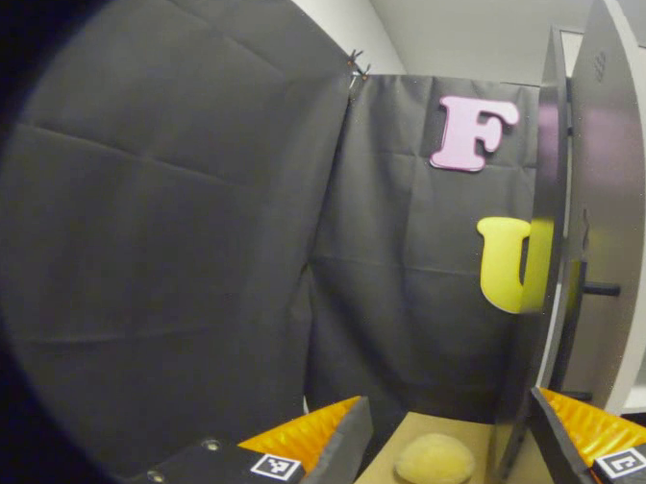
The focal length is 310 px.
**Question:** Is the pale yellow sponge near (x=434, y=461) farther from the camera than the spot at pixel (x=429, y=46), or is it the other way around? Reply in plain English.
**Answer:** Seen from the camera, of the pale yellow sponge near (x=434, y=461) and the spot at pixel (x=429, y=46) the further one is the spot at pixel (x=429, y=46).

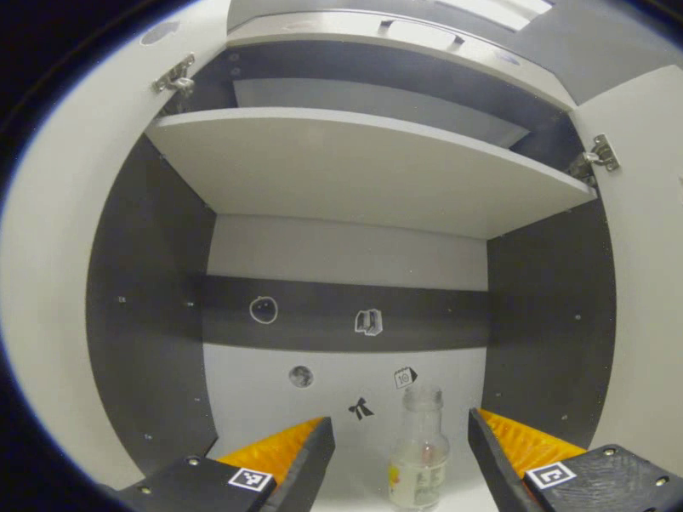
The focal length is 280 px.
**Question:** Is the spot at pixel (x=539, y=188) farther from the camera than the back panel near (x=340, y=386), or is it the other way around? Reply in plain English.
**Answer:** Seen from the camera, of the spot at pixel (x=539, y=188) and the back panel near (x=340, y=386) the further one is the back panel near (x=340, y=386).

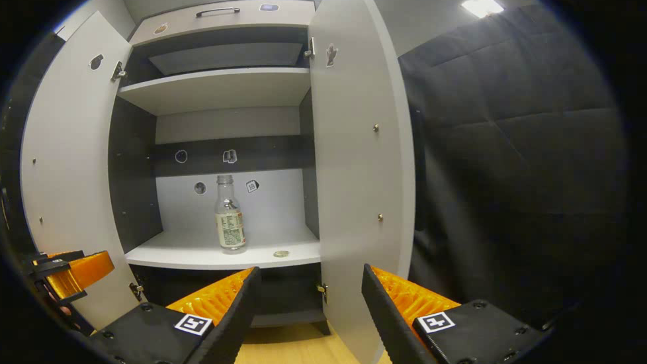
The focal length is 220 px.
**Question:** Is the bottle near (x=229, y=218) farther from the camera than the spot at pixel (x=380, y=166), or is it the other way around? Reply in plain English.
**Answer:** Seen from the camera, of the bottle near (x=229, y=218) and the spot at pixel (x=380, y=166) the further one is the bottle near (x=229, y=218).

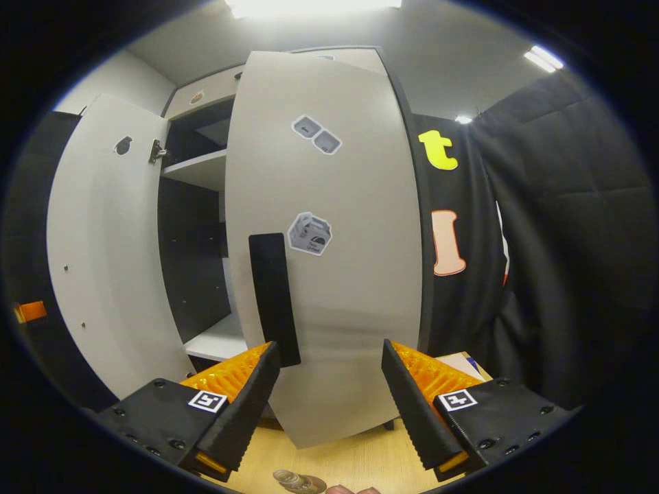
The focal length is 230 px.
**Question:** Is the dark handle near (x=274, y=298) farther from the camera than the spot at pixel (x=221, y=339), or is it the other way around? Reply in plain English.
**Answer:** Seen from the camera, of the dark handle near (x=274, y=298) and the spot at pixel (x=221, y=339) the further one is the spot at pixel (x=221, y=339).

